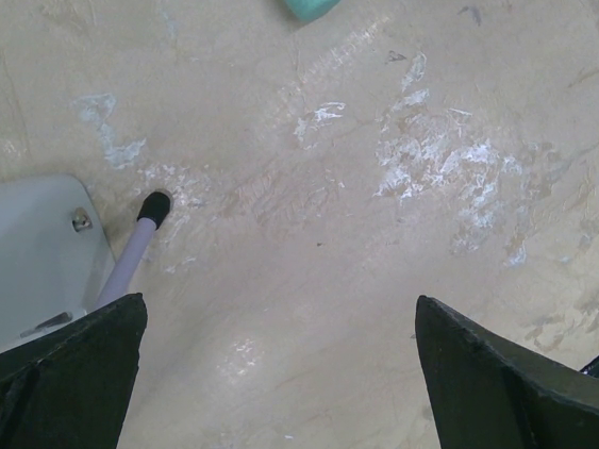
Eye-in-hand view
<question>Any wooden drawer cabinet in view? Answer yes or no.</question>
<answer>no</answer>
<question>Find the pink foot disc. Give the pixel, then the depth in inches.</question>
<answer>This photo doesn't show any pink foot disc.</answer>
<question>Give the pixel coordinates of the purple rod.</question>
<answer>(128, 262)</answer>
